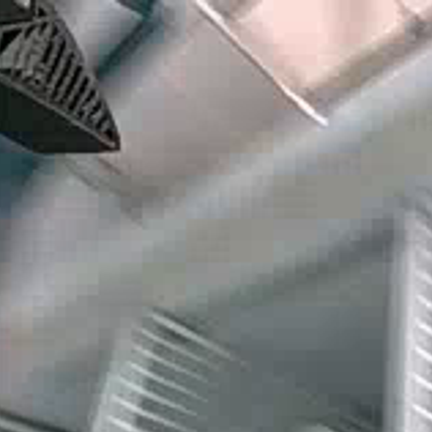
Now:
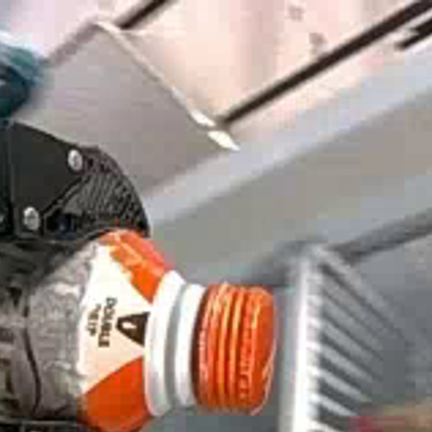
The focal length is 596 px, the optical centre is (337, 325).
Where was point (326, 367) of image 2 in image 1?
out of view
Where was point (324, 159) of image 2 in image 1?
out of view
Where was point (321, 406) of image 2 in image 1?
out of view
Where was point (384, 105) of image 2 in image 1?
out of view
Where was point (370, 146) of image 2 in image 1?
out of view
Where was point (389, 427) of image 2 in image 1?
out of view
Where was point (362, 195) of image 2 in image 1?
out of view
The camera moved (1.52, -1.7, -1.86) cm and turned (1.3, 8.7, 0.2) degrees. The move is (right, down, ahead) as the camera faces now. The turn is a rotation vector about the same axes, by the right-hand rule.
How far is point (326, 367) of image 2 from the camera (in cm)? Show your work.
Same point in image 1: out of view, so can't triangulate
Depth ~ 37.1 cm
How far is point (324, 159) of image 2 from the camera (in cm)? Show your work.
Same point in image 1: out of view, so can't triangulate
Depth ~ 34.3 cm
